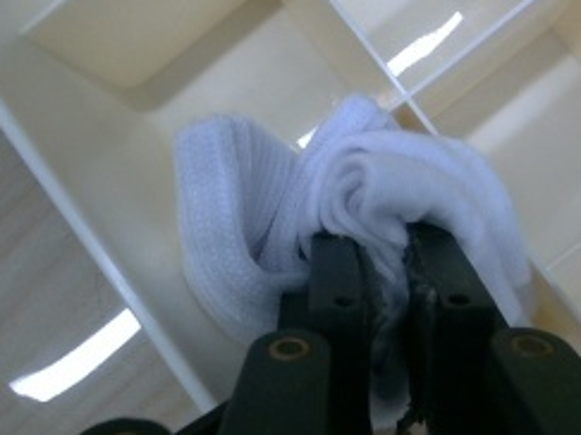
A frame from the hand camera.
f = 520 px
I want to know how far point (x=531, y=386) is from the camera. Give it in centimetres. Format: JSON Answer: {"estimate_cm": 5.9}
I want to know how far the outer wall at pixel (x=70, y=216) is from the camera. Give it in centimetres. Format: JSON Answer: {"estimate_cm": 8.4}
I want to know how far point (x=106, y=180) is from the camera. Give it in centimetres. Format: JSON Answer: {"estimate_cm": 10.5}
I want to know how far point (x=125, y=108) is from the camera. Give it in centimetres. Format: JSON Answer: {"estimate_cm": 15.6}
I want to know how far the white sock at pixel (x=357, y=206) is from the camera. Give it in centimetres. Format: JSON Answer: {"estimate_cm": 9.5}
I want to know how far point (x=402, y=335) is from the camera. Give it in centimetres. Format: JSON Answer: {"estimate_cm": 9.0}
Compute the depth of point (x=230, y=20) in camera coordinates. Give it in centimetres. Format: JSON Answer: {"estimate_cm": 15.9}
